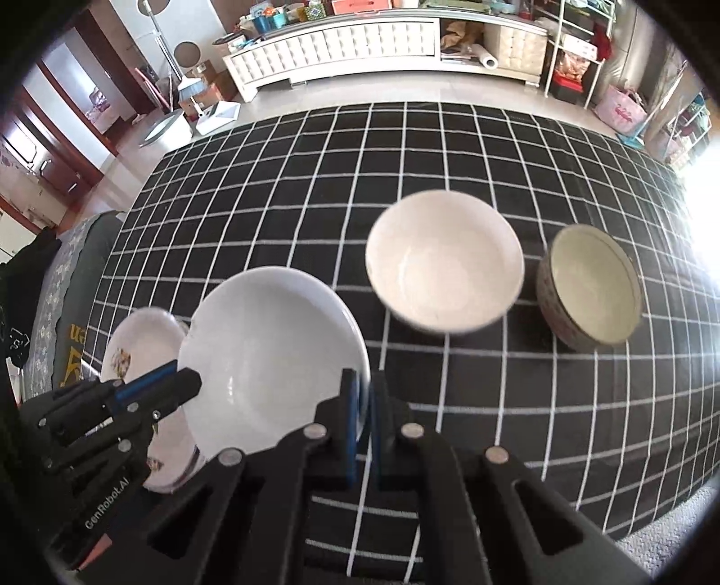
Work out whether the spot at <325, 487> or the spot at <426, 313> is the more distant one. -> The spot at <426, 313>.
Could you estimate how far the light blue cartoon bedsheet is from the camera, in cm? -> Light blue cartoon bedsheet not visible.
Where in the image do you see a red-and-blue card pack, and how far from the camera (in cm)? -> Red-and-blue card pack not found.
